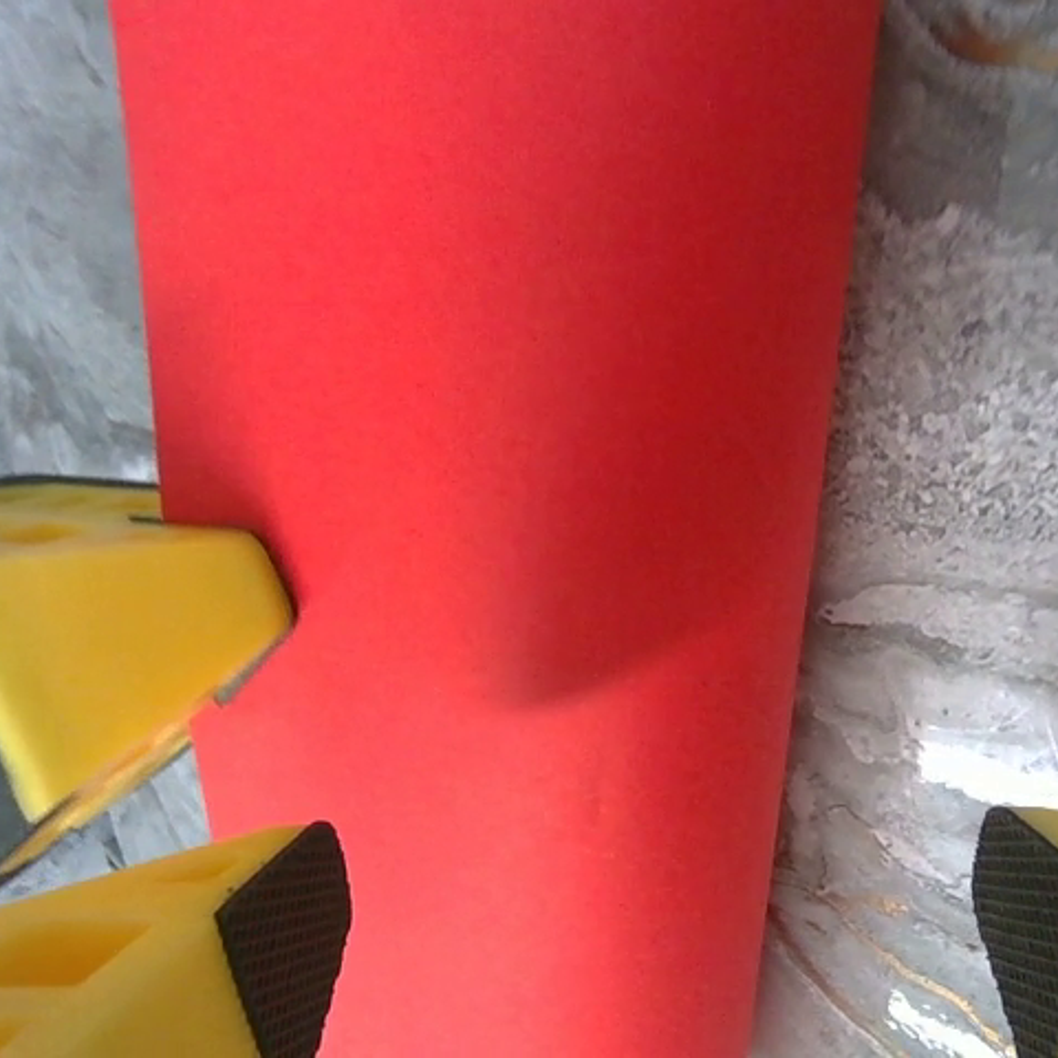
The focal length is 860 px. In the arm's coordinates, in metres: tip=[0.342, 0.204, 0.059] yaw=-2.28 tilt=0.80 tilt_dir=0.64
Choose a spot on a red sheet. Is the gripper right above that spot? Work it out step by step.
Red sheet: pixel (497, 265)
Where the gripper would land: (882, 706)
Offset right in the picture ≈ -0.024 m
Offset up in the picture ≈ 0.062 m
Picture right, in the arm's axes = (cos(yaw), sin(yaw)) = (cos(-2.28), sin(-2.28)) = (-0.651, -0.759)
Picture up, in the arm's axes = (-sin(yaw), cos(yaw)) = (0.759, -0.651)
Move = offset right × picture right + offset up × picture up = -0.024 × (-0.651, -0.759) + 0.062 × (0.759, -0.651) = (0.063, -0.022) m
Goal = tip + move = (0.342, 0.204) + (0.063, -0.022) = (0.405, 0.182) m
Length of the move = √(0.063² + (-0.022)²) = 0.067 m
Lined up (within 0.02 m)? 0.067 ≥ 0.02, so no
